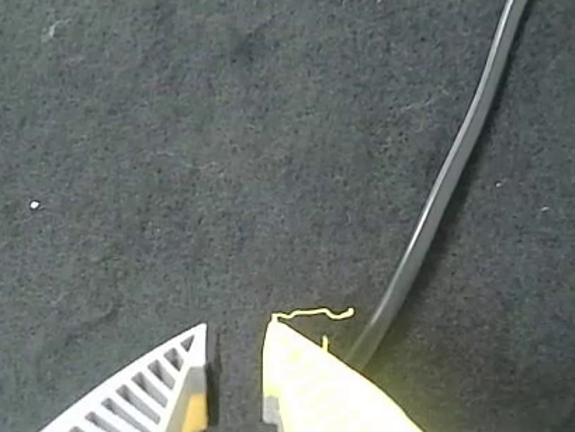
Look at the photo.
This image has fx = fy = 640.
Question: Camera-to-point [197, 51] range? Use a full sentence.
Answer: The depth of point [197, 51] is 7 inches.

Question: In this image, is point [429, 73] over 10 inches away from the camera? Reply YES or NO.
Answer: NO

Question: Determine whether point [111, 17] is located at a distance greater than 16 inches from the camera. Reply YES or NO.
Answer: NO

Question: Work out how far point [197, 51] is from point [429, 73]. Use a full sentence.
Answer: Measured in 3D, the distance from point [197, 51] to point [429, 73] is 2 inches.

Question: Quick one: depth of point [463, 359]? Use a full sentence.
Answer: Judging by eye, point [463, 359] is 5 inches from the camera.

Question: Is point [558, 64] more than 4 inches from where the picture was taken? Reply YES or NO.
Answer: YES

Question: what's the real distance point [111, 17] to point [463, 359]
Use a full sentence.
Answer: The segment joining point [111, 17] and point [463, 359] has a length of 5 inches.

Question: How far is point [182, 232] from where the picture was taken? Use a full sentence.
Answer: From where the picture was taken, point [182, 232] is about 6 inches away.

